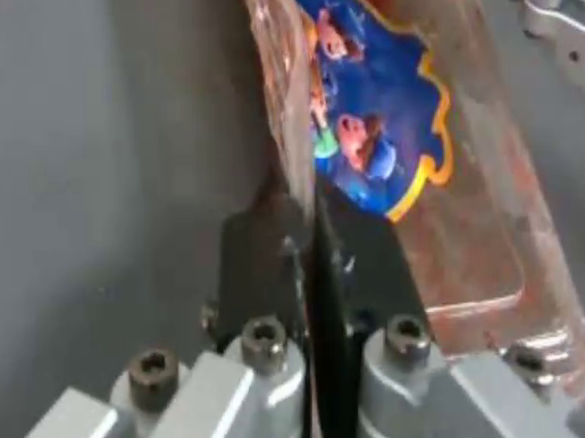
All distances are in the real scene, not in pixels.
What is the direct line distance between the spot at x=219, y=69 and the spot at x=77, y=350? Estimated: 0.083 meters.
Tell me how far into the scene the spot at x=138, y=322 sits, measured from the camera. The depth is 0.132 meters.
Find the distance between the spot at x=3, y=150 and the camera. Close to 0.130 meters.
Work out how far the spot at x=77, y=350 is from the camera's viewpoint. Looks like 0.122 meters.
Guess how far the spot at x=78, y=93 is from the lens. It's 0.146 meters away.
